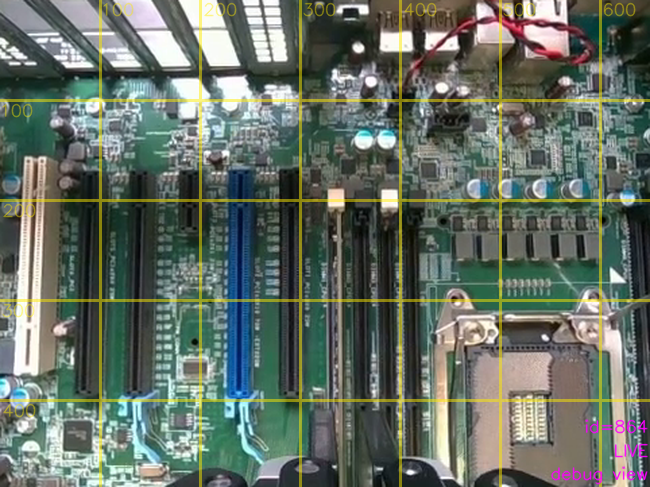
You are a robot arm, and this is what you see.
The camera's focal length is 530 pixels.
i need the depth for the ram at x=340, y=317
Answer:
21.4 cm
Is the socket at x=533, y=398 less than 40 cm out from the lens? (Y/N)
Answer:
Y
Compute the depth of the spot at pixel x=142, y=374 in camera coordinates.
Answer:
21.0 cm
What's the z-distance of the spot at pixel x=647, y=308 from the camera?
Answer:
21.9 cm
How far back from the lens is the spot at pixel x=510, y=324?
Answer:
22.0 cm
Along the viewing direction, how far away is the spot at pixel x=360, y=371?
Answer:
21.6 cm
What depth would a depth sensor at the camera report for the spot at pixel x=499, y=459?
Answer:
21.4 cm
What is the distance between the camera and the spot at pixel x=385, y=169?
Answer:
22.3 cm
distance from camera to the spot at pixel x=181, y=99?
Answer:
22.4 cm
